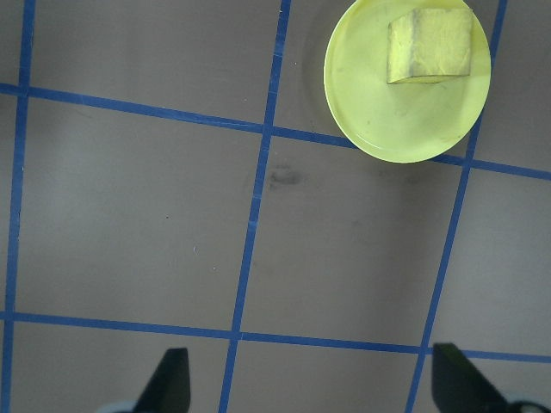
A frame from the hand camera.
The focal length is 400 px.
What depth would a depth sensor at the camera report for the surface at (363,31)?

0.416 m.

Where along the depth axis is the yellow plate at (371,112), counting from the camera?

0.433 m.

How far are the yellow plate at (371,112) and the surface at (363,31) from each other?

0.083 m.

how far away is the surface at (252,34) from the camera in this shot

0.405 m.

